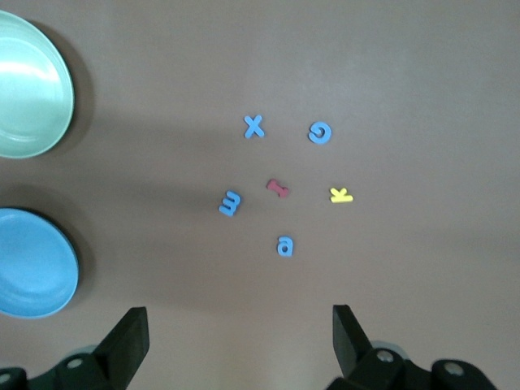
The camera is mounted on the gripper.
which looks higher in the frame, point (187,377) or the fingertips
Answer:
The fingertips.
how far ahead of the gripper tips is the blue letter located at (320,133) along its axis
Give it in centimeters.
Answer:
32.0 cm.
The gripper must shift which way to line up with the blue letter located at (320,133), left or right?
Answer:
Right.
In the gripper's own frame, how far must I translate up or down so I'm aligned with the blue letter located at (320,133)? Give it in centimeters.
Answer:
11.7 cm up.
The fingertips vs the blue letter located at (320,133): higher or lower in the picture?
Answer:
Lower.
